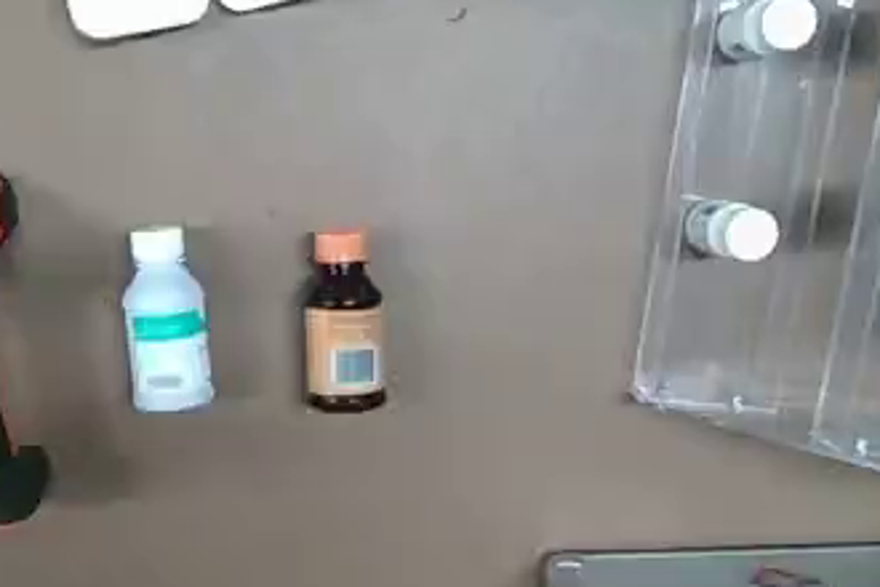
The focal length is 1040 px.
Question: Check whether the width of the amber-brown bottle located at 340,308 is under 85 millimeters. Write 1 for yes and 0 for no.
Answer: 1

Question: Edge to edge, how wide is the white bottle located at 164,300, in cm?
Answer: 4.3 centimeters, roughly.

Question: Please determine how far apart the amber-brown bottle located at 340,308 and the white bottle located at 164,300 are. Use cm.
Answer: About 9.4 centimeters.

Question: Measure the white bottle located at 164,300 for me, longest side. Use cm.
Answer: It measures roughly 9.8 centimeters.

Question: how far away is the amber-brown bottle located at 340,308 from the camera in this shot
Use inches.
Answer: Depth: 21.9 inches.

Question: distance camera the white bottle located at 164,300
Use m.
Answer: I'd say 0.552 meters.

